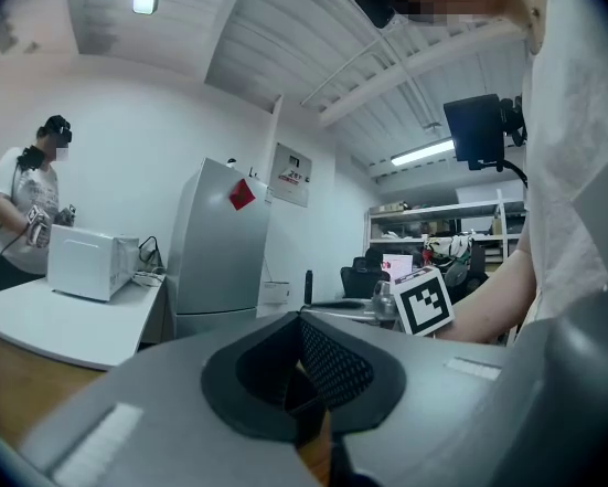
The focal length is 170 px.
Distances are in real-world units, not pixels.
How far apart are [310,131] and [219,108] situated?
109.3cm

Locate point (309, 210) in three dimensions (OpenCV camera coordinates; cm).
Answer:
(6.1, -36.1, 178.6)

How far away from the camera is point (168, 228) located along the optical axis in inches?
45.07

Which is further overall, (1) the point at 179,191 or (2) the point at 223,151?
(2) the point at 223,151

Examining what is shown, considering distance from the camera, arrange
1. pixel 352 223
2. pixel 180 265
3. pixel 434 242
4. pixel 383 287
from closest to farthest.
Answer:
pixel 383 287 < pixel 180 265 < pixel 434 242 < pixel 352 223

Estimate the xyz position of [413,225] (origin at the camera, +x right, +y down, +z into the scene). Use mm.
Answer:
(2073, -315, 2838)

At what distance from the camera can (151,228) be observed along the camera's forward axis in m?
1.058

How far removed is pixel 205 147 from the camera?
128.4cm

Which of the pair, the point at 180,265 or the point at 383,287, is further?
the point at 180,265

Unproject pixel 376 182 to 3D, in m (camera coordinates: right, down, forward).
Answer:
(1.593, -1.308, 3.328)

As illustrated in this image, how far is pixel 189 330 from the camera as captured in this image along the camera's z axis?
735mm

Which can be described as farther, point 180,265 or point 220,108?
point 220,108

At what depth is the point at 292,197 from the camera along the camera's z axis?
1.646 metres

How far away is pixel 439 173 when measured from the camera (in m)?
2.426

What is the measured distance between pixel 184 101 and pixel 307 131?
4.586 feet

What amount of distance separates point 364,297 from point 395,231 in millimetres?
1922

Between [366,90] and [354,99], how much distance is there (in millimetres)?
179

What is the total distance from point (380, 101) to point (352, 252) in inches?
85.86

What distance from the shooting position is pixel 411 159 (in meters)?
1.927

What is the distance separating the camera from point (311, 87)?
1473 millimetres

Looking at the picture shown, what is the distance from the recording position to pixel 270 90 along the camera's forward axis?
150.6 centimetres

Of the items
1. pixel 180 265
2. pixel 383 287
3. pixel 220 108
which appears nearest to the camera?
pixel 383 287

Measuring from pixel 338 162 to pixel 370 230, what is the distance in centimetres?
127.4
